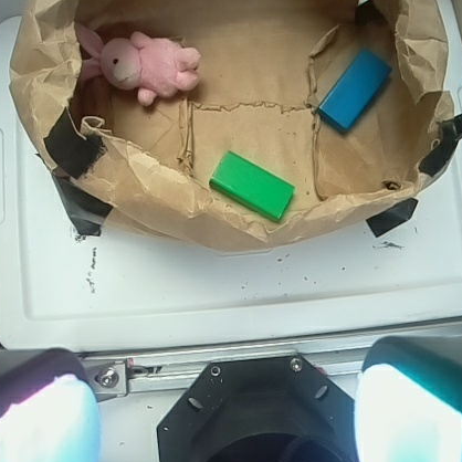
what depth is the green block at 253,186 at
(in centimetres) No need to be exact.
It's 28 centimetres away.
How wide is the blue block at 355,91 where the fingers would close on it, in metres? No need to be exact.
0.03 metres, roughly.
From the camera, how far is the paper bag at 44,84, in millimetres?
About 189 millimetres.
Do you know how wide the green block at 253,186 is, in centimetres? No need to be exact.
I'd say 3 centimetres.
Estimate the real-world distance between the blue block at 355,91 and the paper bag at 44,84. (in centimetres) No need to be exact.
Roughly 22 centimetres.
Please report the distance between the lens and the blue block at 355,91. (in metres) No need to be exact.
About 0.28 metres from the camera.
